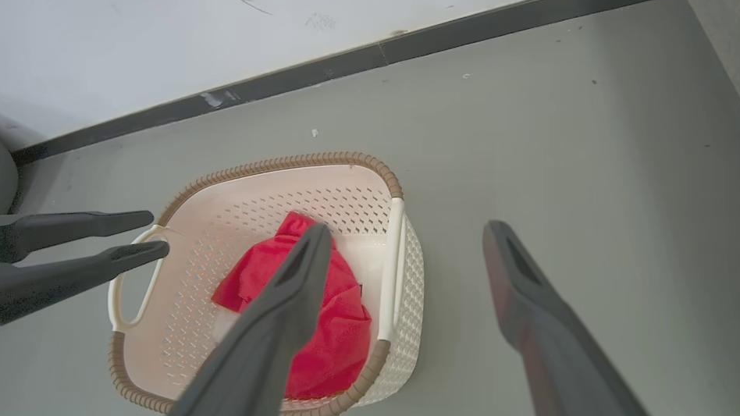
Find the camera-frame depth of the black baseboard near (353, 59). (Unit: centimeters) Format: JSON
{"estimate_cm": 61.7}
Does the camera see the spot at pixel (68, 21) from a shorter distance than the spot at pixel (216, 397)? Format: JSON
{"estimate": false}
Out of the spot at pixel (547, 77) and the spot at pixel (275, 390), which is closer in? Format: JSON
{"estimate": "spot at pixel (275, 390)"}
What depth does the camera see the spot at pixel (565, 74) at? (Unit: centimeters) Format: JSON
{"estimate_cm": 48.2}
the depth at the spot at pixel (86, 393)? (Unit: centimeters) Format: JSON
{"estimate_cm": 53.9}
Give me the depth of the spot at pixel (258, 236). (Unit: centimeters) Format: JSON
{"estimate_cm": 50.1}
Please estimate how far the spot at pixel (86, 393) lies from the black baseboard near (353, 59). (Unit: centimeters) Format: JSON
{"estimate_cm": 63.5}
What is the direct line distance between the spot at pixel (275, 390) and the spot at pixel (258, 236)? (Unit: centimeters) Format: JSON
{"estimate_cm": 44.7}
